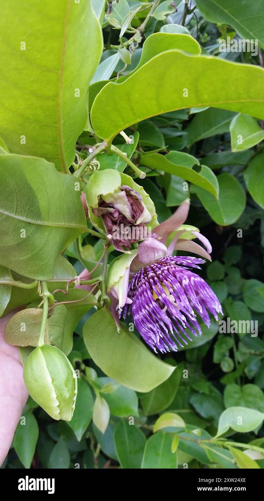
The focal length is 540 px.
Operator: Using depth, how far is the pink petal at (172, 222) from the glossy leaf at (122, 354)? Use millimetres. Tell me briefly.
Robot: Best guess: 82mm.
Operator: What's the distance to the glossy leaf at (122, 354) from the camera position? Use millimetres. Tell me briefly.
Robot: Approximately 311mm.
